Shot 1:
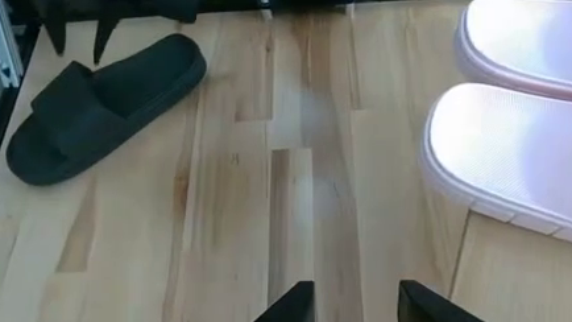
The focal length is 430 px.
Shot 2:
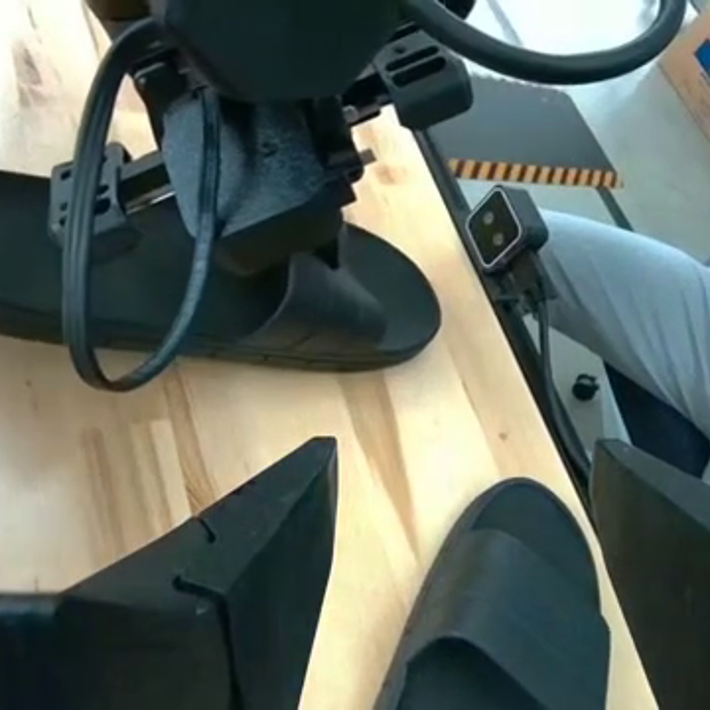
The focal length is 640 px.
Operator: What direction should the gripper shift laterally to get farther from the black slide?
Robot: left
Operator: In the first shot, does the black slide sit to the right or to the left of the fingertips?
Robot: left
